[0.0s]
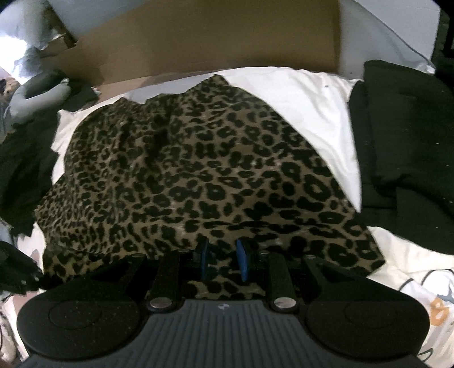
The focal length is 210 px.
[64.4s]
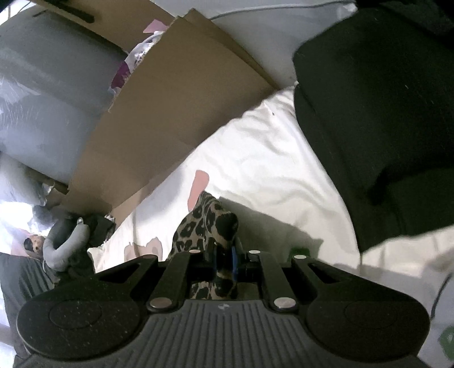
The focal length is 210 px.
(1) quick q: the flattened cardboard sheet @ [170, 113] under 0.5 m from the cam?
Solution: yes
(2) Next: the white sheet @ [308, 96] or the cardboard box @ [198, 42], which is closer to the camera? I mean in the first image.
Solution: white sheet
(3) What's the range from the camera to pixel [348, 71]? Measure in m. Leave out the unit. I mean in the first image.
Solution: 0.314
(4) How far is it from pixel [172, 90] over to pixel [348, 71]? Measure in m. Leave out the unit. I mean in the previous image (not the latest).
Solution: 0.355
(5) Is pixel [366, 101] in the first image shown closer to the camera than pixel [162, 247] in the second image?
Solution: yes
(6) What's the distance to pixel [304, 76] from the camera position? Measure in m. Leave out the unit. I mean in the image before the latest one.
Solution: 0.300
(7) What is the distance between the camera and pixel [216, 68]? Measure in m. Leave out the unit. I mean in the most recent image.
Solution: 0.282
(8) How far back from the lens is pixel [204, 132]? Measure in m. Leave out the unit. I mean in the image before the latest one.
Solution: 0.280
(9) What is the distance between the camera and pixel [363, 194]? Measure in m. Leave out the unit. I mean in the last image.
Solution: 0.161
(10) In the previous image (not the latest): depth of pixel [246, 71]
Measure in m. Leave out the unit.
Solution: 0.349
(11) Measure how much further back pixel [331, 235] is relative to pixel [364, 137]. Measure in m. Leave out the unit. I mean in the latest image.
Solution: 0.029
